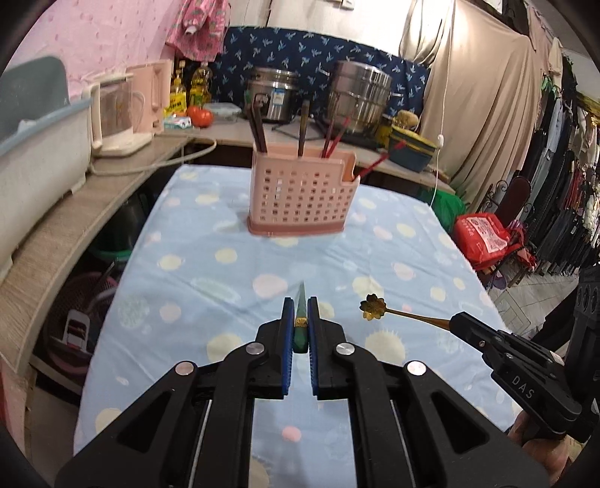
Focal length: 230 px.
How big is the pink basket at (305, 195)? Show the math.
Physical size ≈ 15.8 cm
Edge pixels: (301, 235), (308, 147)
Apparent size = sqrt((308 - 301)^2 + (235 - 147)^2) = 88 px
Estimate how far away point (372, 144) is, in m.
0.925
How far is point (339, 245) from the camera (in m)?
0.412
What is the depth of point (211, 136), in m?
0.685
